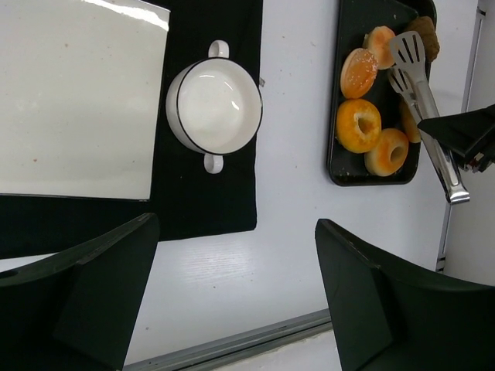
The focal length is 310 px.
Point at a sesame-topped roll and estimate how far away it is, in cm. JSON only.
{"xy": [360, 72], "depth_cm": 45.4}
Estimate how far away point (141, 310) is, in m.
0.389
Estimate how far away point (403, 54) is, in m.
0.470
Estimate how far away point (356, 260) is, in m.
0.098
